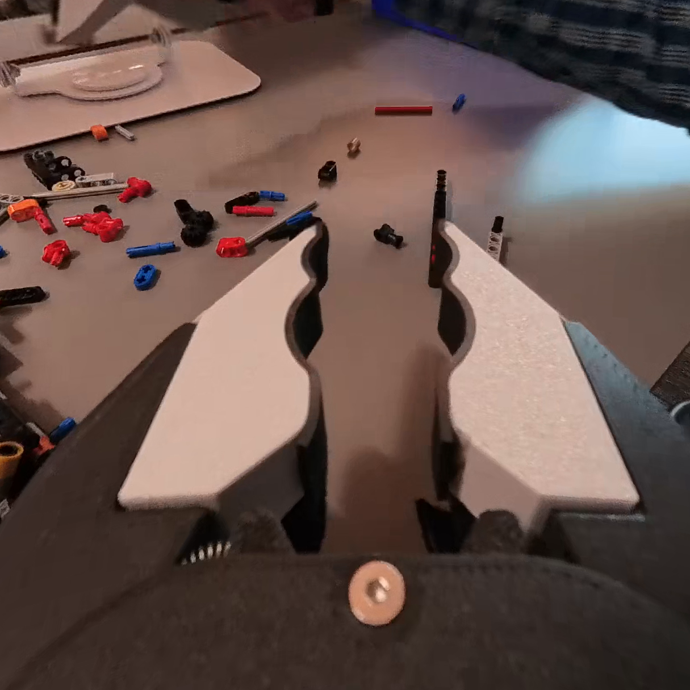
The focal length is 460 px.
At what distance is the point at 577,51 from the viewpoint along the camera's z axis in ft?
0.748

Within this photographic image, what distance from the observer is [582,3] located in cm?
21.0

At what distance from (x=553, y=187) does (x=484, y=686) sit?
0.296m

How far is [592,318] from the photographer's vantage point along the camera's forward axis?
209mm

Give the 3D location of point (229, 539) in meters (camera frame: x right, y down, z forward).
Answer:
(-0.016, 0.027, 0.073)

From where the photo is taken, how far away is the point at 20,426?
15.9cm

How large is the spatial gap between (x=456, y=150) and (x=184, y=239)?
0.651ft

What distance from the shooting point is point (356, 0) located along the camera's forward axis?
57.4cm

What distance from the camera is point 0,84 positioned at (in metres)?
0.393

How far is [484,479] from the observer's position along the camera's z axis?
0.070m

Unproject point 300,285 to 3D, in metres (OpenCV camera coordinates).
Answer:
(-0.010, -0.015, 0.104)

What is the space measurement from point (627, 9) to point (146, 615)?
1.011 feet

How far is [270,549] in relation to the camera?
0.062 m

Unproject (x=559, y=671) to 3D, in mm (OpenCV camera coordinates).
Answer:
(21, 30, 48)

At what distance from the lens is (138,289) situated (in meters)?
0.232
